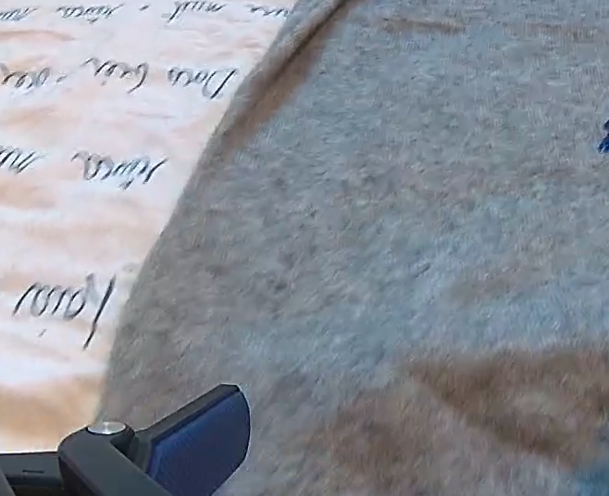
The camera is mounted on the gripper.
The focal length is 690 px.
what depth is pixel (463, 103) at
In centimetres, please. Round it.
27 centimetres
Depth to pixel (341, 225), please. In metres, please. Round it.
0.22 metres
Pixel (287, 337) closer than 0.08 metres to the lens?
no
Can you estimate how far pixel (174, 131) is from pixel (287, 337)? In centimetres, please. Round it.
12 centimetres
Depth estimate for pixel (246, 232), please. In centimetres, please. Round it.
22 centimetres
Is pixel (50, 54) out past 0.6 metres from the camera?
no
